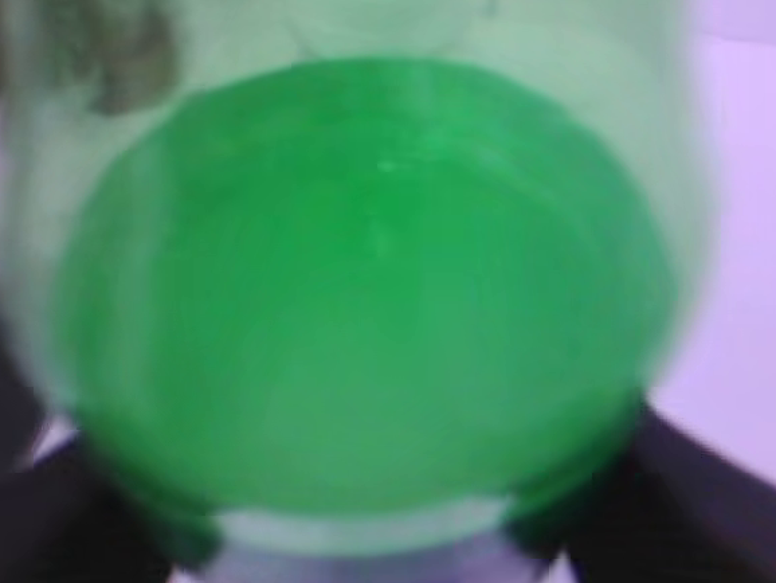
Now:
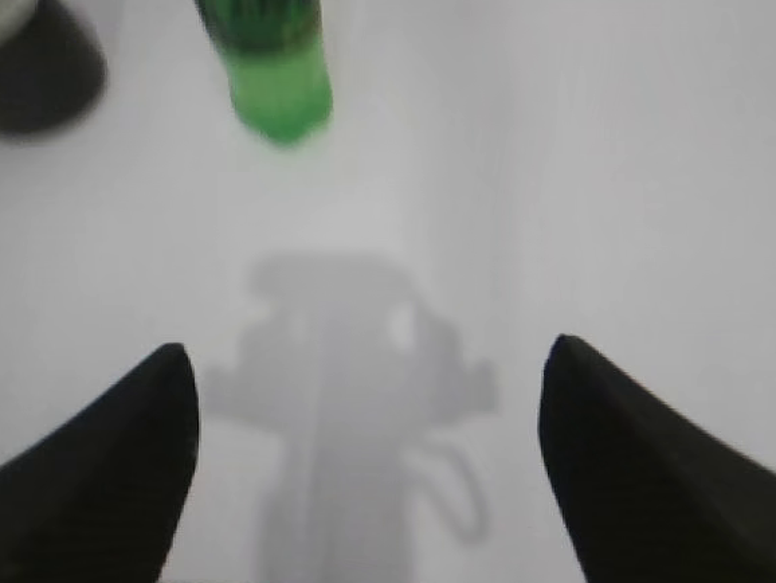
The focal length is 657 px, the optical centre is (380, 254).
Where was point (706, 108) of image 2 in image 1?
out of view
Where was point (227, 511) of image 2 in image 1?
out of view
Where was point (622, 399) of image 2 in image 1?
on the gripper
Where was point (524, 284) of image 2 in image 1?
out of view
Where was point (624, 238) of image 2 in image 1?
out of view
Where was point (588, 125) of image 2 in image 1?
out of view
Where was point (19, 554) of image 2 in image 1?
on the gripper
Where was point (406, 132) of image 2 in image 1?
out of view
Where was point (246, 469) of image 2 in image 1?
out of view
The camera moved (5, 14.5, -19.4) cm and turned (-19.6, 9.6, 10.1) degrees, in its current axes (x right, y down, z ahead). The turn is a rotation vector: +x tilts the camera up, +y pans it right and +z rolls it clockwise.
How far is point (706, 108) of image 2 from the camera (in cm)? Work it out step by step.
Match in image 1: out of view, so can't triangulate
Depth: about 38.2 cm
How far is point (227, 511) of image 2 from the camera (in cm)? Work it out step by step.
Match in image 1: out of view, so can't triangulate
Depth: about 30.5 cm
